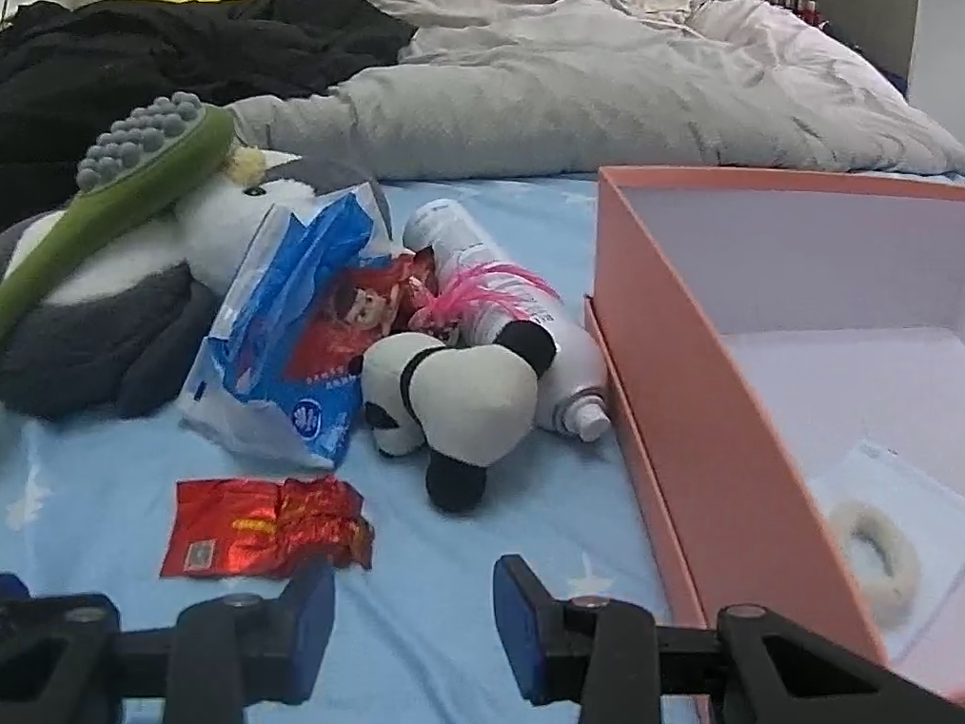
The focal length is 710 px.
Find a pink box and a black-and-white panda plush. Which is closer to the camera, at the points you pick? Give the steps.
Pink box: pixel (773, 318), depth ≈ 43.1 cm
Black-and-white panda plush: pixel (466, 403), depth ≈ 31.6 cm
Comparison: 31.6 < 43.1
Closer to the camera: black-and-white panda plush
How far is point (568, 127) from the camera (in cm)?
61.7
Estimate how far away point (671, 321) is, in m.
0.279
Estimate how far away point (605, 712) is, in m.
0.067
